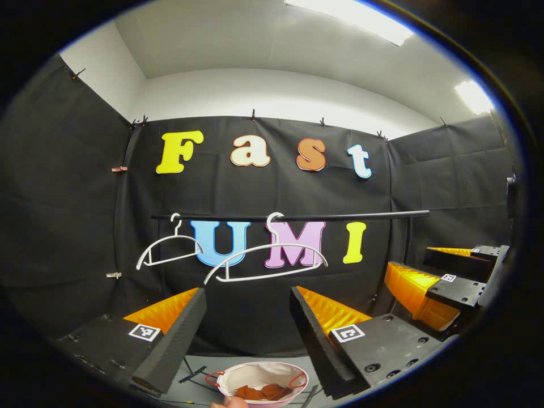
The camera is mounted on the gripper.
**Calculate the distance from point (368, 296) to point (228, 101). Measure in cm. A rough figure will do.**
They're about 200cm apart.

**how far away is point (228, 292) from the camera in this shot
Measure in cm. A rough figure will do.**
Its depth is about 89cm.

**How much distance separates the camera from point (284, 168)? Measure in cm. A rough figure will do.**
About 109cm.

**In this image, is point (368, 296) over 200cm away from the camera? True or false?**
false

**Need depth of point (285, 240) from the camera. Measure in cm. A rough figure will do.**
That's 101cm.

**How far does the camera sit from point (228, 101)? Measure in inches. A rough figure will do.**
47in, roughly.

